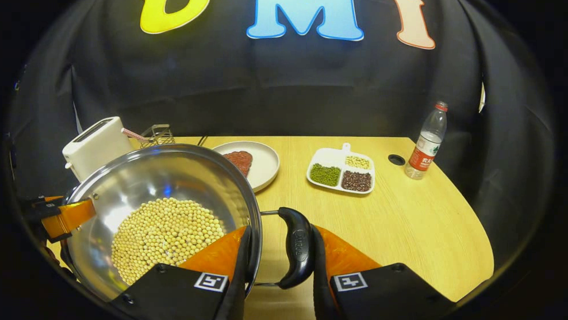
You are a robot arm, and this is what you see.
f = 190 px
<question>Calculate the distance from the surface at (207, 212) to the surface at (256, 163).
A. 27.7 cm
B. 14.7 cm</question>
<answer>A</answer>
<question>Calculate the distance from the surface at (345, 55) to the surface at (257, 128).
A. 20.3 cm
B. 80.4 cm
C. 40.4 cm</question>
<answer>C</answer>
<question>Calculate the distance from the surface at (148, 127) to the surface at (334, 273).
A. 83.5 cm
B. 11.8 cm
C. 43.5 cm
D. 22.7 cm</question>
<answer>A</answer>
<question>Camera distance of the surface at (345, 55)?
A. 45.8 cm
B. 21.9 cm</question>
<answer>A</answer>
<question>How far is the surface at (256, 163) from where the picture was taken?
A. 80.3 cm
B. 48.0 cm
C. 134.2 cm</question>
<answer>B</answer>
